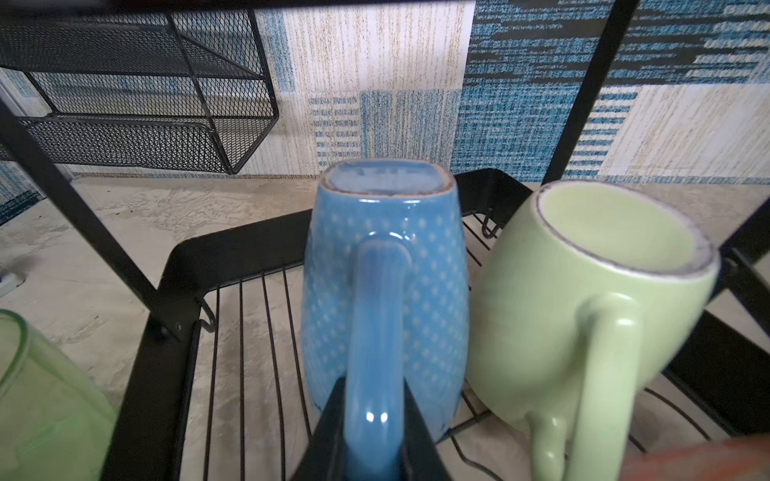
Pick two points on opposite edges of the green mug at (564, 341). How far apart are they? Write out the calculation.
Actual span: about 11.6 cm
Edges: (520, 429), (641, 193)
Apparent span = sqrt((641 - 520)^2 + (429 - 193)^2) = 265 px
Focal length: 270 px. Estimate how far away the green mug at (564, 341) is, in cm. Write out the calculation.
Depth = focal length * actual span / apparent span = 270 * 11.6 / 265 = 11.8 cm
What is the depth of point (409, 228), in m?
0.081
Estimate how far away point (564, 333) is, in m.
0.104
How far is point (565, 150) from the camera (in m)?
0.194
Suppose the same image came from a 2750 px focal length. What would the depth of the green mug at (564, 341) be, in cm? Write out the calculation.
Depth = focal length * actual span / apparent span = 2750 * 11.6 / 265 = 120.4 cm
